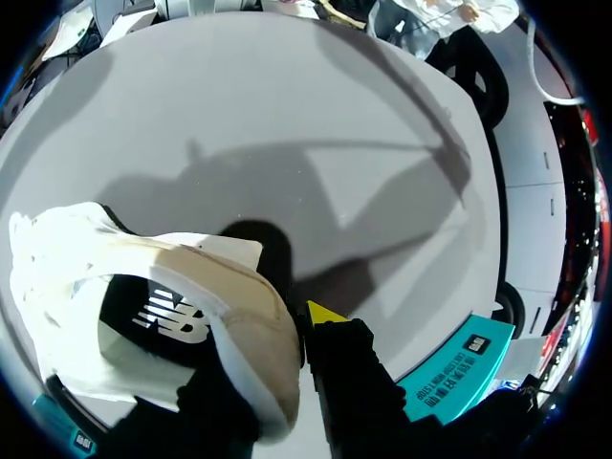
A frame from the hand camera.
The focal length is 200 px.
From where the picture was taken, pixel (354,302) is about 8.1 inches away.
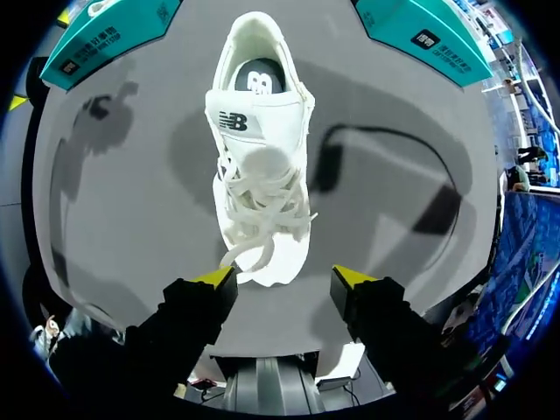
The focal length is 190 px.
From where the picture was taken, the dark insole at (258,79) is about 7.1 inches away.
